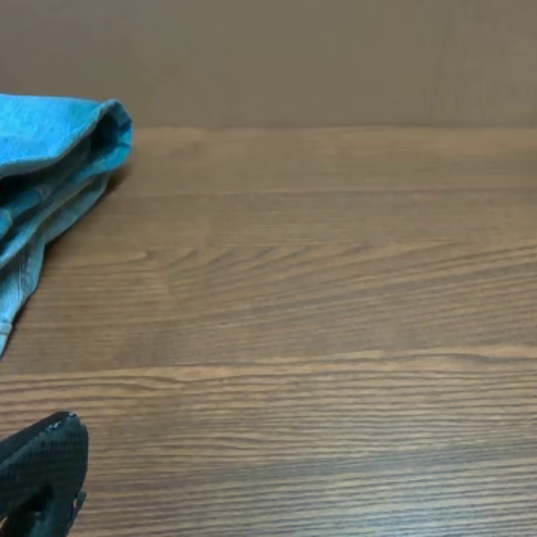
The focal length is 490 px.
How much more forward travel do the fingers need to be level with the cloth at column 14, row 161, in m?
Approx. 0.22 m
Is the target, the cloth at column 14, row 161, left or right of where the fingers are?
Left
